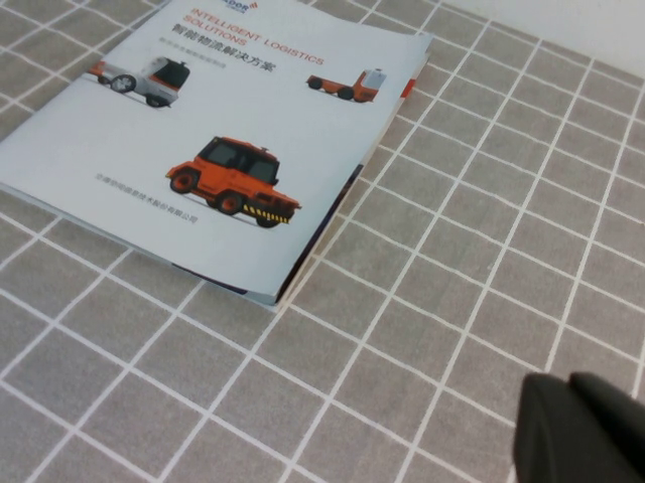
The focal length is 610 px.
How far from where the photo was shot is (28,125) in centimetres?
40.3

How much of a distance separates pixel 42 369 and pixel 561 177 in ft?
1.18

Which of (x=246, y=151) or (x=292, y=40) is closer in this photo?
(x=246, y=151)

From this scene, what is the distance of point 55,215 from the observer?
0.36 metres

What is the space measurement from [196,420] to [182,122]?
0.21m

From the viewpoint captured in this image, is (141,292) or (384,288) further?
(384,288)

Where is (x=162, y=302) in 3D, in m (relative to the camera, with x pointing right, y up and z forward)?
(-0.086, -0.026, 0.337)

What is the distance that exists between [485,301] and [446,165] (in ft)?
0.38

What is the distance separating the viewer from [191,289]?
0.34m

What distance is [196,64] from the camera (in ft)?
1.52

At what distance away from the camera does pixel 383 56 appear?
0.50m

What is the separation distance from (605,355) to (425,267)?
0.11m

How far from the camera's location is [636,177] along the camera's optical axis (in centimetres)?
45.5

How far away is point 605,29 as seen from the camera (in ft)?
1.71

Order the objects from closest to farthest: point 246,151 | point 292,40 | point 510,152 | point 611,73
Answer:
point 246,151 < point 510,152 < point 292,40 < point 611,73

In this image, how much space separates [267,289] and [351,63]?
0.757 feet

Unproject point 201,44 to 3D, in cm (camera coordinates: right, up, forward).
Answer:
(-9.2, 16.3, 47.7)

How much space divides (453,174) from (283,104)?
133 mm

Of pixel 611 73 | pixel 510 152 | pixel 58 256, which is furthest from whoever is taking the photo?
pixel 611 73

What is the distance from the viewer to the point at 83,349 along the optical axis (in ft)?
1.03

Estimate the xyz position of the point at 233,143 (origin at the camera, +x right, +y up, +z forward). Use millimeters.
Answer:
(-59, 76, 417)

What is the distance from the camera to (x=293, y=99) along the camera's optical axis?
0.45 m

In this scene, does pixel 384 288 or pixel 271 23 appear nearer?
pixel 384 288
